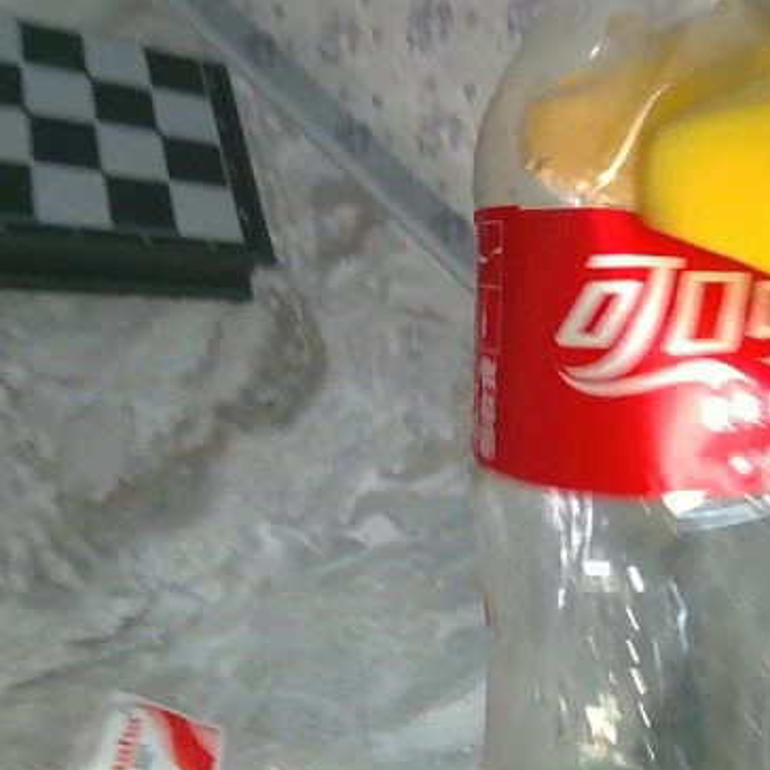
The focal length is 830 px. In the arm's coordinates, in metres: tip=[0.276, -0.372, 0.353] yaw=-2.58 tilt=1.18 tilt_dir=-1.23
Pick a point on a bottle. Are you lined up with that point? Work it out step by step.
Bottle: at (658, 377)
Going straight down, the gripper lands: below the picture
Error right in the picture ≈ 0.042 m
Error up in the picture ≈ 0.050 m
Picture right, in the arm's axes = (cos(yaw), sin(yaw)) = (cos(-2.58), sin(-2.58)) = (-0.846, -0.533)
Picture up, in the arm's axes = (-sin(yaw), cos(yaw)) = (0.533, -0.846)
Move = error right · picture right + error up · picture up = 0.042 · (-0.846, -0.533) + 0.050 · (0.533, -0.846) = (-0.009, -0.065) m
New position = tip + move = (0.276, -0.372) + (-0.009, -0.065) = (0.267, -0.437) m
Length of the move = √((-0.009)² + (-0.065)²) = 0.066 m
Lined up (within 0.02 m)? 0.066 ≥ 0.02, so no
